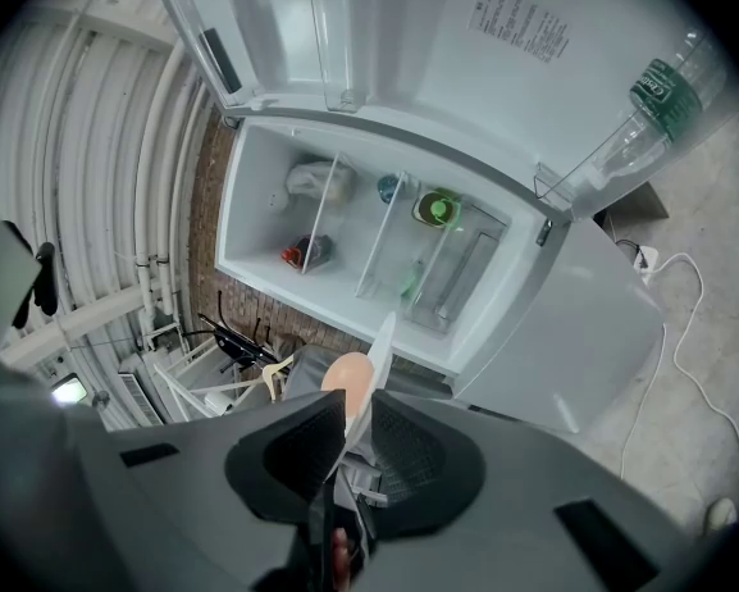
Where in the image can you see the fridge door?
(461, 99)

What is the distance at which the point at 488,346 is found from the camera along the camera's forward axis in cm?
41.4

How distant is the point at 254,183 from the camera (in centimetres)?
49.0

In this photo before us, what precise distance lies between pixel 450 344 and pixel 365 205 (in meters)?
0.628

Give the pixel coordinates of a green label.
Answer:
(666, 91)

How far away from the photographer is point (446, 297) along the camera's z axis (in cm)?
53.7

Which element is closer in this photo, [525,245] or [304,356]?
[525,245]

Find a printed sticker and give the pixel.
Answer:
(519, 24)

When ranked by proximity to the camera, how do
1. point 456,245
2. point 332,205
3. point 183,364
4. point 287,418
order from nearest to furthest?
point 287,418 → point 456,245 → point 332,205 → point 183,364

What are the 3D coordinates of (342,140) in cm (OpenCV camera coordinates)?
(-6.0, -37.2, 38.8)

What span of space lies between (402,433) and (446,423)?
0.074ft

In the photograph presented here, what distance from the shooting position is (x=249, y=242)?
58.3 centimetres

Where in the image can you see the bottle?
(648, 112)

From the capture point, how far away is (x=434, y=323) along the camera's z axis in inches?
22.35

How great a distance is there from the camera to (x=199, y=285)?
1.326 m

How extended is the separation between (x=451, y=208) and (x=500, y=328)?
12.28 inches

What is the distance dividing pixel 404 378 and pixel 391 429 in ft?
2.043

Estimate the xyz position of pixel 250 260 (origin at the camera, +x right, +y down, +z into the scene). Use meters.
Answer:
(-0.395, -0.119, 0.574)

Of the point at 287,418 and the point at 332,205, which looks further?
the point at 332,205

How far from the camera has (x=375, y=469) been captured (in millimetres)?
683

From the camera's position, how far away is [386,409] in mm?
90
